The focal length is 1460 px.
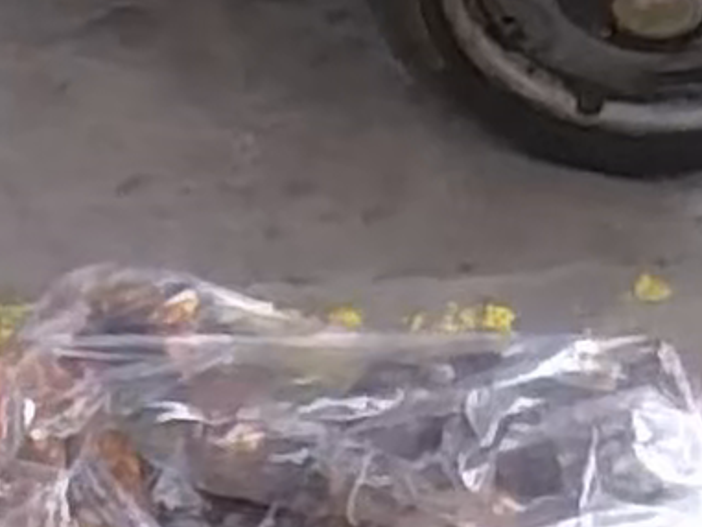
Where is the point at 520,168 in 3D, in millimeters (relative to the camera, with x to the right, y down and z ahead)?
(143, -80, 1275)

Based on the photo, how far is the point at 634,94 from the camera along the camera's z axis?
1206 millimetres

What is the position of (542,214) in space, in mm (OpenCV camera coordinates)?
(161, -40, 1266)

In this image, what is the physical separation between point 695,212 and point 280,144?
0.35m

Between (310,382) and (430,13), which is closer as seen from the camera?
(310,382)

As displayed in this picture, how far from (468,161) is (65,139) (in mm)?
350

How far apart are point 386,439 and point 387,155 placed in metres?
0.54

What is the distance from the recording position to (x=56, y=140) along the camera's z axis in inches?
49.72

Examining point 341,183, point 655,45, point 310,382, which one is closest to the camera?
point 310,382

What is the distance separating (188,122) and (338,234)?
16.1 centimetres

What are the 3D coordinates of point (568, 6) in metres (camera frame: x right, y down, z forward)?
(0.162, -0.193, 1.141)

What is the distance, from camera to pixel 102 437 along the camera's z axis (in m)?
0.78

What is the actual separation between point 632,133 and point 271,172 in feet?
0.98

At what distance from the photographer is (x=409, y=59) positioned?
124.7 centimetres

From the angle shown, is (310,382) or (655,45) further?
(655,45)

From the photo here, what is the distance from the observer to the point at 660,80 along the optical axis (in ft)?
3.90

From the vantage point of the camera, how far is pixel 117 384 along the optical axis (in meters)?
0.79

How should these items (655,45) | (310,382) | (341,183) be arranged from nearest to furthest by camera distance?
(310,382) < (655,45) < (341,183)

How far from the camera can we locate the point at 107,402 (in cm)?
78.7

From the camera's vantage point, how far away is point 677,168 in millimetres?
1249

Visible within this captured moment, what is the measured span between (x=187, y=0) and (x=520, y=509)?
0.70 metres

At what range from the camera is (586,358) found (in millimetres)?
839
